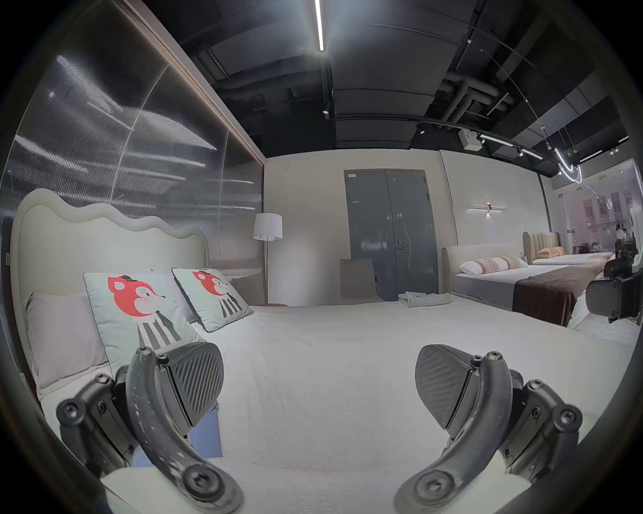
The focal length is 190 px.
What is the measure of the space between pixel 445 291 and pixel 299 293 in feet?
7.850

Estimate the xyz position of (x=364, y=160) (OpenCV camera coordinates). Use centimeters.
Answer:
(73.5, -165.8, 295.2)

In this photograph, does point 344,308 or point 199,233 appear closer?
point 344,308

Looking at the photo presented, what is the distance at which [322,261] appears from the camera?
114.64 inches

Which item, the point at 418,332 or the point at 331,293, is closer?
the point at 418,332

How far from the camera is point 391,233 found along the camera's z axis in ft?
9.447

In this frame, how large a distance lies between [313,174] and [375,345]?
296.0 centimetres

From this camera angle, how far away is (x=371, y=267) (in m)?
2.025

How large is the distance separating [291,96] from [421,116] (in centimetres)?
225.3

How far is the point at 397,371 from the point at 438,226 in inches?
121.26

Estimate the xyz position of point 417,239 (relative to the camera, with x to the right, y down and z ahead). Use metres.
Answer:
(1.543, -0.285, 2.843)

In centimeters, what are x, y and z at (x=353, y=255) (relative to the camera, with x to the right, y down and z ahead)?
(48.4, -2.2, 290.6)

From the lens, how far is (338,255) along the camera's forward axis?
114.58 inches

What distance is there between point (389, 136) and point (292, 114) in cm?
195.4

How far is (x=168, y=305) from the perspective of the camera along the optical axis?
572mm

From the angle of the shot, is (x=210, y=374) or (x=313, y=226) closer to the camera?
(x=210, y=374)

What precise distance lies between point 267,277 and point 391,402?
109.87 inches

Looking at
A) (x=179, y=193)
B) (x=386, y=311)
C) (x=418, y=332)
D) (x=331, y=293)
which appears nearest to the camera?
(x=418, y=332)

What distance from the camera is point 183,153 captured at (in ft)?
3.903

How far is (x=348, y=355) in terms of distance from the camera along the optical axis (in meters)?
0.551

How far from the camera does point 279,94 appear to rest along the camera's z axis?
2499 millimetres

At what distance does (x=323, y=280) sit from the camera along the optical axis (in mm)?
2890

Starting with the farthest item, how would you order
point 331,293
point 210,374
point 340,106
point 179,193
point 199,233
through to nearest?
point 331,293 > point 340,106 > point 199,233 > point 179,193 > point 210,374
